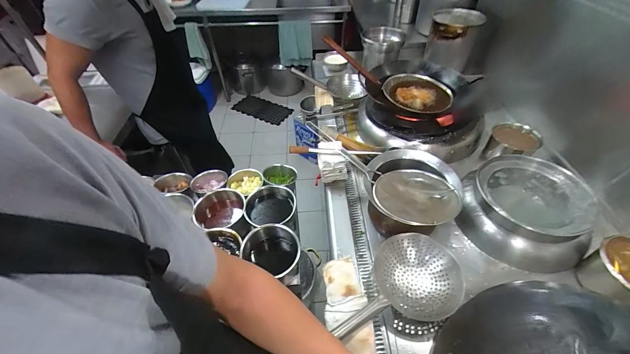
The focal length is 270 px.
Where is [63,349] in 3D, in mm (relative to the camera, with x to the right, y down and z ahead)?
(-126, 87, 137)

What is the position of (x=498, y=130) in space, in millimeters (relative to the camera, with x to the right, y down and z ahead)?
(710, -181, 1057)

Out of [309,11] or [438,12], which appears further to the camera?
[309,11]

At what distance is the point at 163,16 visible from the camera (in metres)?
1.069

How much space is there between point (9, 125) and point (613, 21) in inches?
63.31

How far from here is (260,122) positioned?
8.724ft

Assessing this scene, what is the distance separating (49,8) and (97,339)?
1.061m

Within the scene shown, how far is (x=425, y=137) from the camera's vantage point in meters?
1.069

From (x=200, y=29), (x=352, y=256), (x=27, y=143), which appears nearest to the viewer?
(x=27, y=143)

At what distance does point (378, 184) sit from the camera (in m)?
0.861

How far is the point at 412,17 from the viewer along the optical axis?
1.615 m

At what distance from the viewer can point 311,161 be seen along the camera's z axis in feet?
7.091

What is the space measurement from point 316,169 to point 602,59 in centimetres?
157.8

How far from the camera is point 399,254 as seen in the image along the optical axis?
32.24 inches

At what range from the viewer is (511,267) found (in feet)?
2.684

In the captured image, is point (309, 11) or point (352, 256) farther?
point (309, 11)

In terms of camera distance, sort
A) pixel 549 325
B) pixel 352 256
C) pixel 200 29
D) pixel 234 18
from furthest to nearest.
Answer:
pixel 200 29 > pixel 234 18 > pixel 352 256 > pixel 549 325

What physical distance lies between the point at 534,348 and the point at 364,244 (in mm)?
474

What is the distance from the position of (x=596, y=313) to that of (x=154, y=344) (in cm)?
71.6

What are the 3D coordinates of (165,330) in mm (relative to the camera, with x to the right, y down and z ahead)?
(-102, 105, 187)

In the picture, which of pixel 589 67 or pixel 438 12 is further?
pixel 438 12

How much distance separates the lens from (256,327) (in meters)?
0.384

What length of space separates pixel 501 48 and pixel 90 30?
1.702 metres
